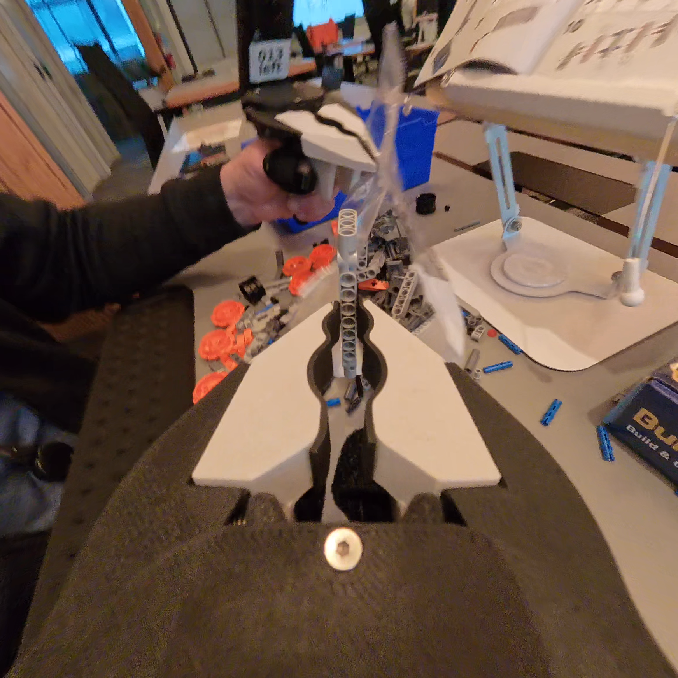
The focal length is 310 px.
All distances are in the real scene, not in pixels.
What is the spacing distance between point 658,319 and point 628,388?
0.08 metres

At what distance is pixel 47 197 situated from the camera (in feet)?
1.90

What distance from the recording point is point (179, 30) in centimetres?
404.2

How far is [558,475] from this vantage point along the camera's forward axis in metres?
0.06

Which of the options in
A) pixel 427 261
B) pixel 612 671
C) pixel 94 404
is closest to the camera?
pixel 612 671

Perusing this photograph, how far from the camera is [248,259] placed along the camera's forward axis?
1.568 feet

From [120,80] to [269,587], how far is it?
8.231 feet

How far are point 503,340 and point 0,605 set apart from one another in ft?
1.30

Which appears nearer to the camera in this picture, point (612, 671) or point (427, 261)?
point (612, 671)

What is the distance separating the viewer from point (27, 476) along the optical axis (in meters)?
0.25

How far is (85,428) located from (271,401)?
0.969ft

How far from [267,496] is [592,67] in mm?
279

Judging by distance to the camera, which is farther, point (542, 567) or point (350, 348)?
point (350, 348)

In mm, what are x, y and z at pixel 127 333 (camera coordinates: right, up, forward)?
(-246, 7, 375)

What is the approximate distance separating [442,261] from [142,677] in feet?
1.29

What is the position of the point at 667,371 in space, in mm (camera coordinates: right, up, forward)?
(187, -18, 172)

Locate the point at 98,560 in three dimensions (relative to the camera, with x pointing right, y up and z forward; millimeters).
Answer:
(-39, -36, 53)

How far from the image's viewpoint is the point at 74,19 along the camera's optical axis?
13.948 feet

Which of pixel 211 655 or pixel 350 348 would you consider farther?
pixel 350 348

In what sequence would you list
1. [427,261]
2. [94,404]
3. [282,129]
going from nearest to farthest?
[427,261] < [282,129] < [94,404]

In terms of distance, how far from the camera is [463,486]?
6.3 cm

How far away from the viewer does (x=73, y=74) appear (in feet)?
14.81

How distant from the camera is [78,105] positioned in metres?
4.20
